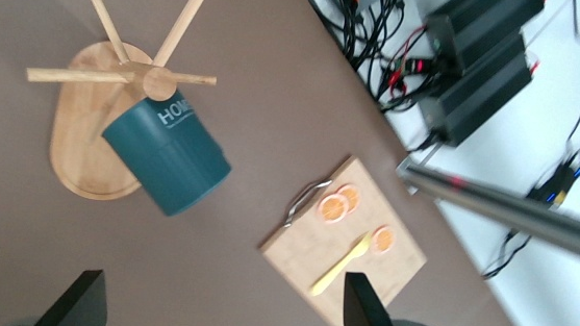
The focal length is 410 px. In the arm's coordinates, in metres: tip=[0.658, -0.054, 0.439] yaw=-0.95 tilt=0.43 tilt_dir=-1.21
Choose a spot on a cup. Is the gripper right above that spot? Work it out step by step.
Cup: at (169, 159)
Going straight down, the gripper lands at: (141, 175)
Offset right in the picture ~ 0.021 m
Offset up in the picture ~ 0.014 m
Picture right, in the arm's axes = (cos(yaw), sin(yaw)) = (cos(-0.95), sin(-0.95)) = (0.582, -0.813)
Picture up, in the arm's axes = (-sin(yaw), cos(yaw)) = (0.813, 0.582)
Move = offset right * picture right + offset up * picture up = 0.021 * (0.582, -0.813) + 0.014 * (0.813, 0.582) = (0.024, -0.009) m
New position = tip + move = (0.658, -0.054) + (0.024, -0.009) = (0.682, -0.063) m
Distance to move = sqrt(0.024**2 + (-0.009)**2) = 0.026 m
Lined up (within 0.02 m)? 0.026 >= 0.02, so no
